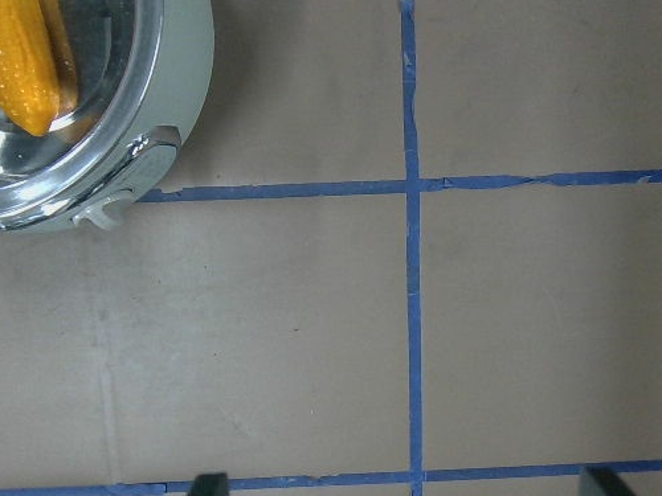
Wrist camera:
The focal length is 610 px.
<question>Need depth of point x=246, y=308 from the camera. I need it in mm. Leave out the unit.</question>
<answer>486</answer>
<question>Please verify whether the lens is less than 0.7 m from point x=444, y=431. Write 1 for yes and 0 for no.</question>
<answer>1</answer>
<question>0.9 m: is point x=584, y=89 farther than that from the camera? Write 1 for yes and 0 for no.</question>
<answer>0</answer>
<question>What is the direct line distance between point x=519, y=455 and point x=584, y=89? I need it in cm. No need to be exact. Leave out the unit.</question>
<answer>30</answer>
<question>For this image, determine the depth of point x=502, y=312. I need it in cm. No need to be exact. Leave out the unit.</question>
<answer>48</answer>
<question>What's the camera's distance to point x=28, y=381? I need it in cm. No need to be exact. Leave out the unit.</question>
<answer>50</answer>
